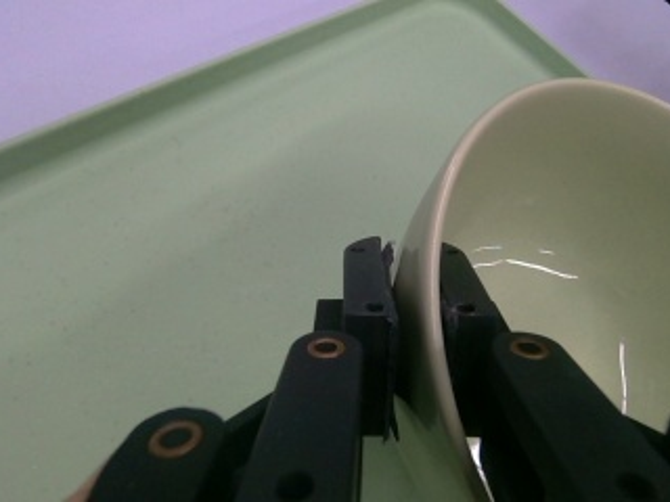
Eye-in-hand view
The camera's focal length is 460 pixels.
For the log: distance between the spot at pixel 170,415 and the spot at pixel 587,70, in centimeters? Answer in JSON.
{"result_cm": 30.6}

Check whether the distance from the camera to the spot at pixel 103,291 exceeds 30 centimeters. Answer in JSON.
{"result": false}

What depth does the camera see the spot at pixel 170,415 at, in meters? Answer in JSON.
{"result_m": 0.063}

